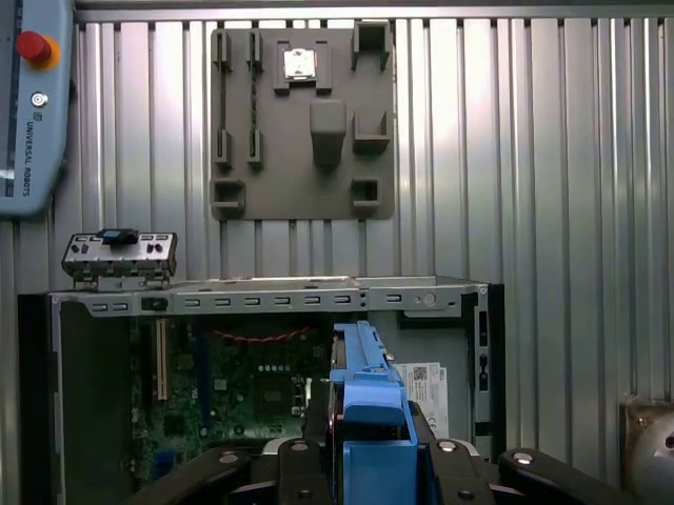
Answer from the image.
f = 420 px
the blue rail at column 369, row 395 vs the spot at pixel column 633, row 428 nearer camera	the blue rail at column 369, row 395
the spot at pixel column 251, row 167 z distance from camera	46.7 cm
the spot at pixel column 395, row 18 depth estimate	47.8 cm
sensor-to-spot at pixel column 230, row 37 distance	46.1 cm
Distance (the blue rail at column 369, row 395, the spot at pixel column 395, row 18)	47.8 cm
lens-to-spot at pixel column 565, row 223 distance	48.0 cm
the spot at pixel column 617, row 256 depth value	48.1 cm
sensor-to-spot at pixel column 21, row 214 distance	44.2 cm
